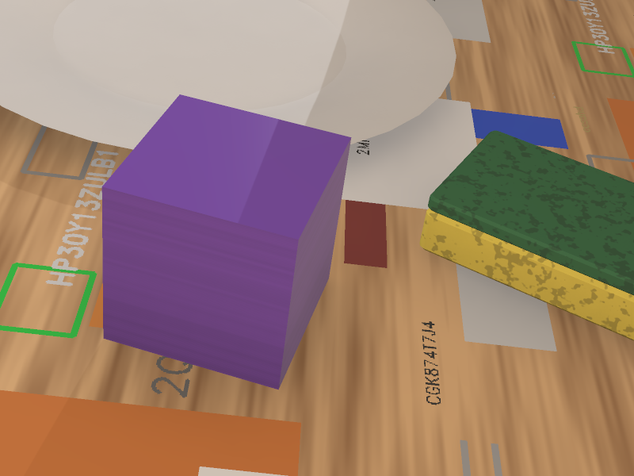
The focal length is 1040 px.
Prompt: Determine whether the cube seen at (221, 238) is positioned at a distance of less than 130 mm from the camera. True or false?
Response: False

Prompt: Can you tell if the point at (284, 433) is closer to the camera than the point at (510, 120)? True or false?
Response: True

Prompt: Is the point at (616, 275) less than 800 mm from the camera? True or false?
Response: True

Prompt: Distance of the point at (526, 90) from the lens (mm)? Number only.
Response: 516

Prompt: Depth check: is the point at (559, 203) in front of the point at (171, 205) from the camera's point of view? True or false?
Response: False

Prompt: Could you estimate how far the point at (186, 172) is from the camera (mm)? Number only.
Response: 318

